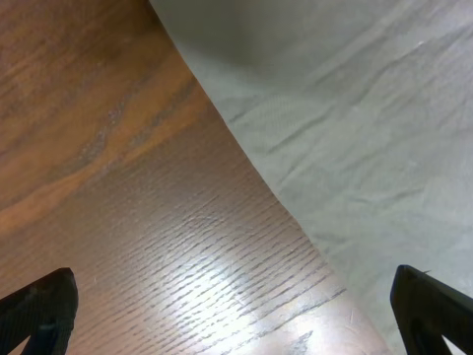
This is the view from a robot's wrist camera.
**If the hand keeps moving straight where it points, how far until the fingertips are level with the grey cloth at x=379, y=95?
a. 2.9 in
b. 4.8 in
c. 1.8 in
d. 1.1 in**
b

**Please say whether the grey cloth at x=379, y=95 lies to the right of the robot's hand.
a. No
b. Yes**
b

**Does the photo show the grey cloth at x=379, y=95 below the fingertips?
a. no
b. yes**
a

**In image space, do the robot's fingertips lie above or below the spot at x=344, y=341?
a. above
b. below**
a

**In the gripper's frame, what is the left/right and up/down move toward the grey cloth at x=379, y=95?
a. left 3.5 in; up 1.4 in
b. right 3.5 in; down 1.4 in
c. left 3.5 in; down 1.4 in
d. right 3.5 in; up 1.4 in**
d

